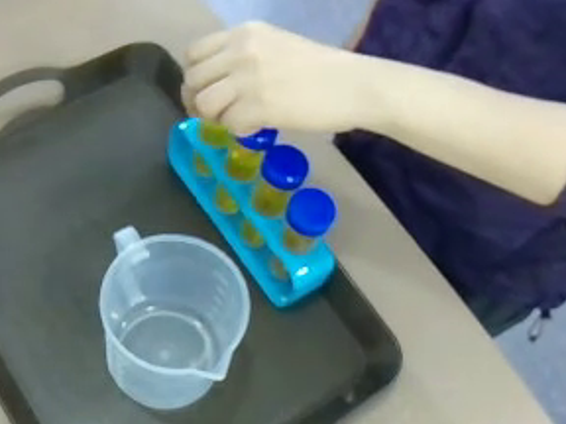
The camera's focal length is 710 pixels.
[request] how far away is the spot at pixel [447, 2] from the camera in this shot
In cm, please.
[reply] 62.0 cm.
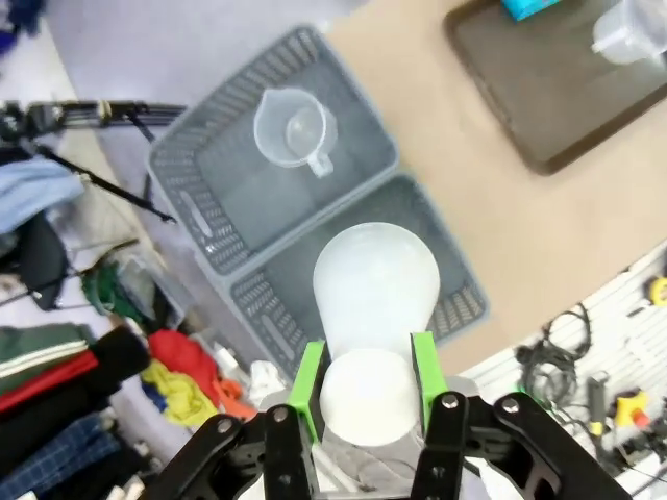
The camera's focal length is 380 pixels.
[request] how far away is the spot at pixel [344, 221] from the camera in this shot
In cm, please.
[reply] 58.8 cm.
